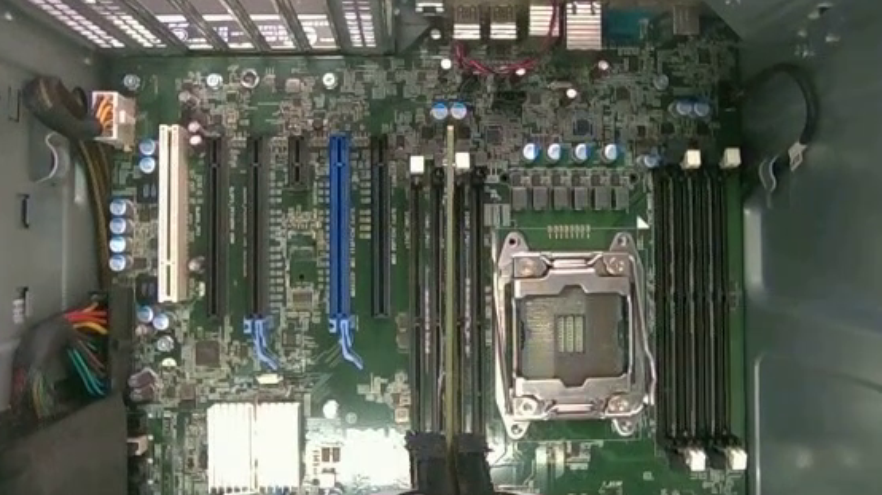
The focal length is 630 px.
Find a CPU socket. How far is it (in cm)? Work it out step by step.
Position in the image: (575, 360)
Edges: (572, 252), (575, 418)
Size in the image = √((575 − 572)² + (418 − 252)²) = 166 px
Actual size ≈ 8.3 cm
Depth = focal length × actual size / size in the image = 630 × 8.3 / 166 = 31.5 cm
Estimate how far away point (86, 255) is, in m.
0.305
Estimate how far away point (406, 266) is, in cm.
31.6
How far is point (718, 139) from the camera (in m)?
0.324
